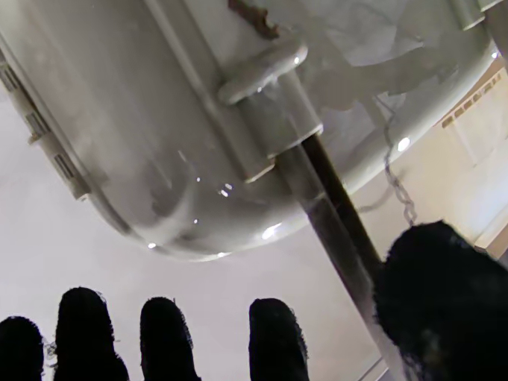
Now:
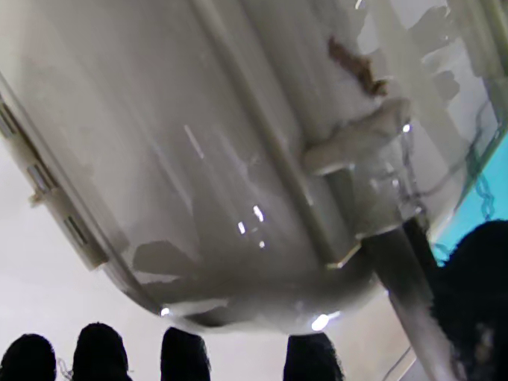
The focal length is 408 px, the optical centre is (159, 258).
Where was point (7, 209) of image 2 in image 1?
[18, 177]
